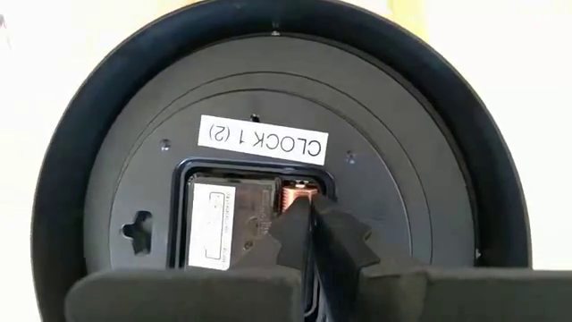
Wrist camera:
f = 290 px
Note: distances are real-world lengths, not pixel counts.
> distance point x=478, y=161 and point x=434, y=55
It's about 0.048 meters.
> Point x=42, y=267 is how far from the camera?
0.126 meters.
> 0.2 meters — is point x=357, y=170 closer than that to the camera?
Yes.
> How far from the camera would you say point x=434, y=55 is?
It's 0.115 meters away.
